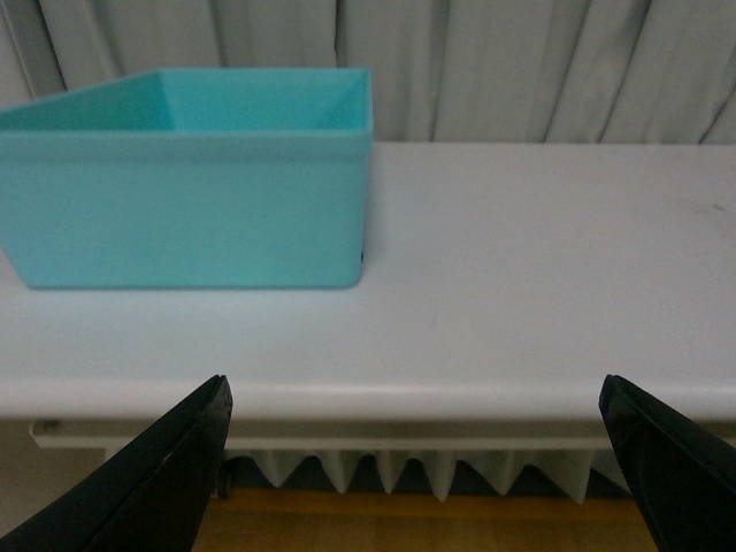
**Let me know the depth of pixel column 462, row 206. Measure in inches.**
18.9 inches

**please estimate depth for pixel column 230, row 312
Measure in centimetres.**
31.4 centimetres

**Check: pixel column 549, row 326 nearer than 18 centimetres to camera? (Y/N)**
N

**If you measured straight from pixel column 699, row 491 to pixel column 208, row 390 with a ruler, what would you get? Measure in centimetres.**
8.7 centimetres

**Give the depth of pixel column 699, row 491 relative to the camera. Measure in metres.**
0.073 metres

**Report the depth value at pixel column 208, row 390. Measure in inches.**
3.5 inches

